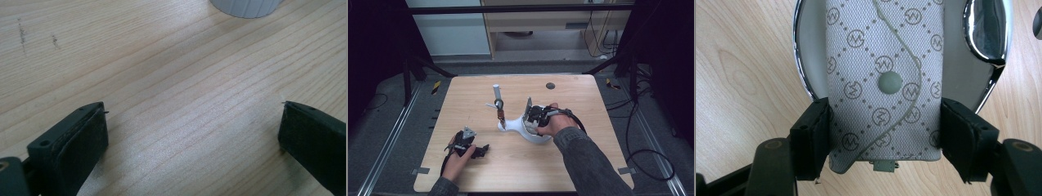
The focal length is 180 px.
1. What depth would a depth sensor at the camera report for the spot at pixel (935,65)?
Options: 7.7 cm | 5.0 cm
7.7 cm
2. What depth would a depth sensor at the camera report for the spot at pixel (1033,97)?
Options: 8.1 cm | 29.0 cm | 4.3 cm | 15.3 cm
29.0 cm
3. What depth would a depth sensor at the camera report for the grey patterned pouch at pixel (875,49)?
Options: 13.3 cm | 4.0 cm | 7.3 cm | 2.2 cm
7.3 cm
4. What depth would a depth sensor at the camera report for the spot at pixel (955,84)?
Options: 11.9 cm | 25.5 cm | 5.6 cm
11.9 cm
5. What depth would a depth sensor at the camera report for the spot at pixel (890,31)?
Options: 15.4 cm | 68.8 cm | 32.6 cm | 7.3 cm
7.3 cm
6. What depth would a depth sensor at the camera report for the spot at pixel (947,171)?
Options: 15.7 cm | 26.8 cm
26.8 cm
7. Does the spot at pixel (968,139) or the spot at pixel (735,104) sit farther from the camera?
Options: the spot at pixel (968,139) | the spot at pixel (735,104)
the spot at pixel (735,104)
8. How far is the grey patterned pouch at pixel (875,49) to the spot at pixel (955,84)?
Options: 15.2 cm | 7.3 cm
7.3 cm
